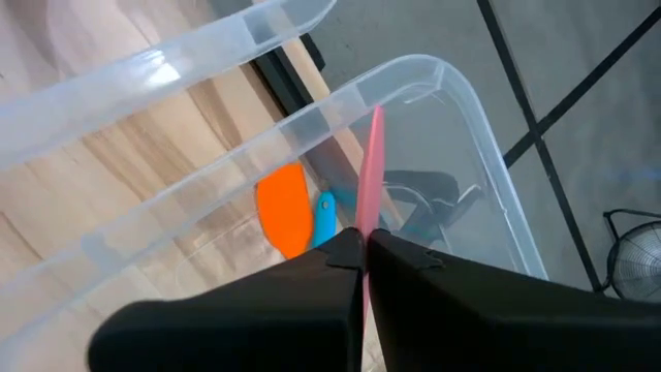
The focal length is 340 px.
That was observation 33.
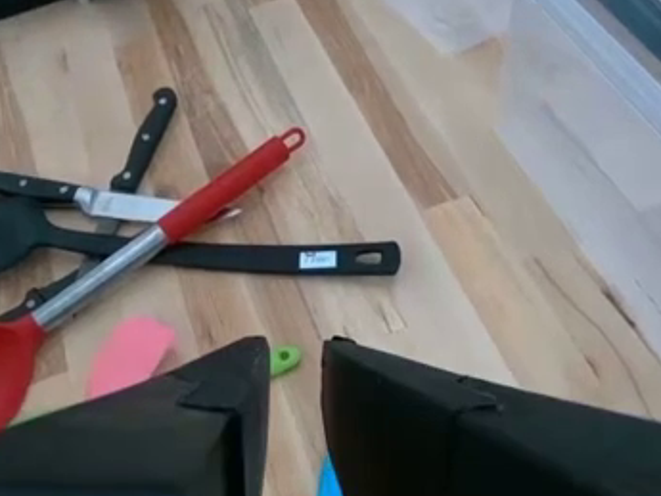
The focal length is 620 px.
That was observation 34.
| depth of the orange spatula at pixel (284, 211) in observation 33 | 26.0 centimeters |
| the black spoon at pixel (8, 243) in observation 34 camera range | 43.1 centimeters |
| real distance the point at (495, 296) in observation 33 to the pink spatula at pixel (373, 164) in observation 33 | 6.7 centimeters |
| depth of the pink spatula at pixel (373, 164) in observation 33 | 11.4 centimeters |
